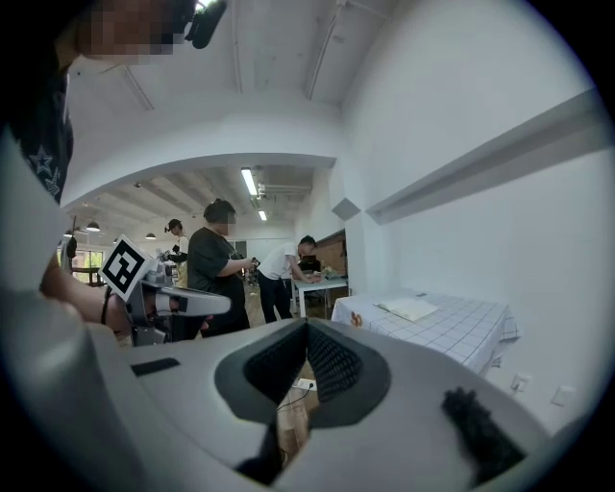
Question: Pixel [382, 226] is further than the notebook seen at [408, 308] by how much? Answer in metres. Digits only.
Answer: 0.70

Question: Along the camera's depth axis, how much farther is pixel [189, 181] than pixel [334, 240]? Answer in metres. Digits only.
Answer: 0.64

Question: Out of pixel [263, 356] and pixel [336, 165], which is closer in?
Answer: pixel [263, 356]

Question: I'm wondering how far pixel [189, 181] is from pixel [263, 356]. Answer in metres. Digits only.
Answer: 5.00

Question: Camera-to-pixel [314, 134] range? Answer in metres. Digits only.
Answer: 1.45

